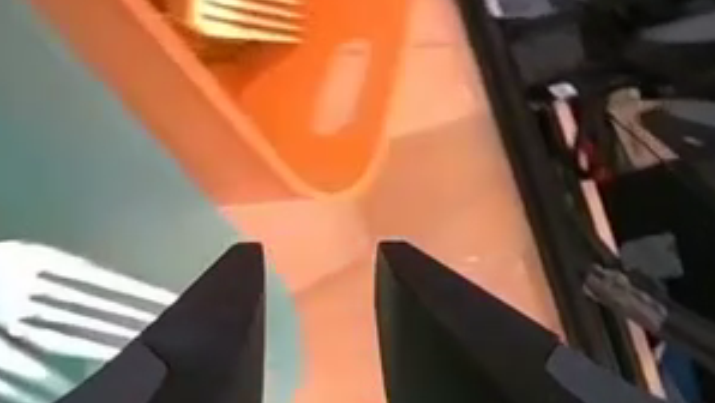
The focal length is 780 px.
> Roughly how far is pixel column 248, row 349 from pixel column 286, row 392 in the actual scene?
approximately 22.0 cm
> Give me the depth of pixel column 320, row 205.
approximately 33.4 cm
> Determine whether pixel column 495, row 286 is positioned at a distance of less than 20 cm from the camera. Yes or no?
no
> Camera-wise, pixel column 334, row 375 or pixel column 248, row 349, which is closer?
pixel column 248, row 349
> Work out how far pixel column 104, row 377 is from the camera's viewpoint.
approximately 6.5 cm
